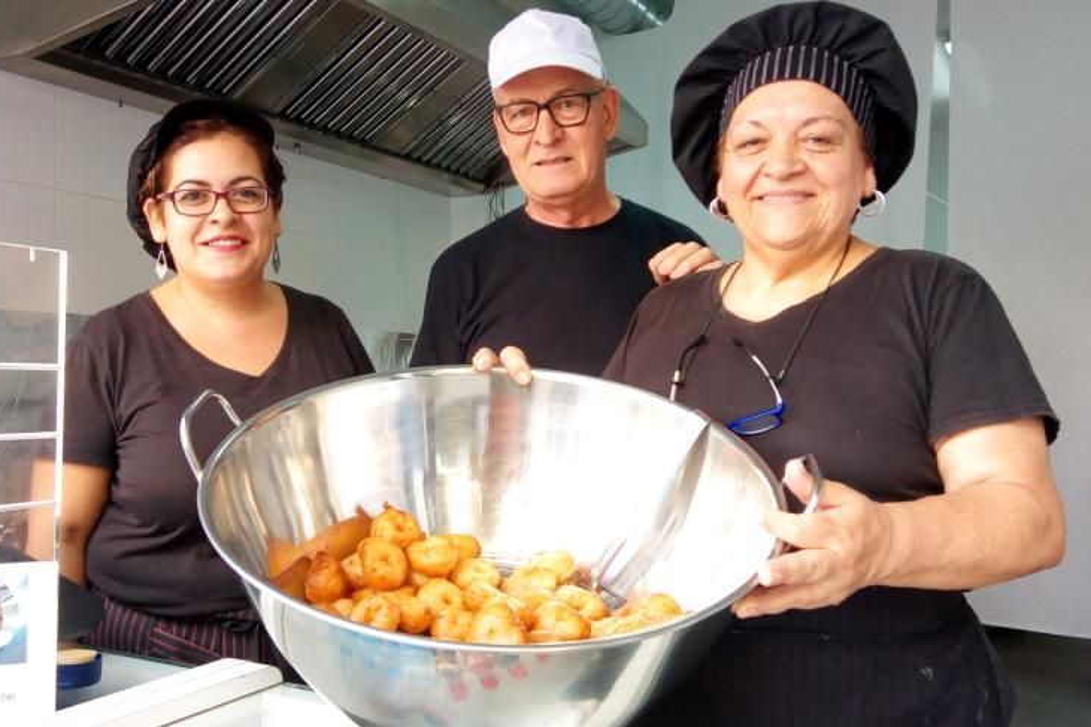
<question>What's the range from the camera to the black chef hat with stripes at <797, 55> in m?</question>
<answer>1.31</answer>
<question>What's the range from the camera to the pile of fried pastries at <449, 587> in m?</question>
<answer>1.03</answer>
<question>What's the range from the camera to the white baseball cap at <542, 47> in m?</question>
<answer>1.78</answer>
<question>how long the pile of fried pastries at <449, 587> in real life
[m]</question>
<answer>0.36</answer>
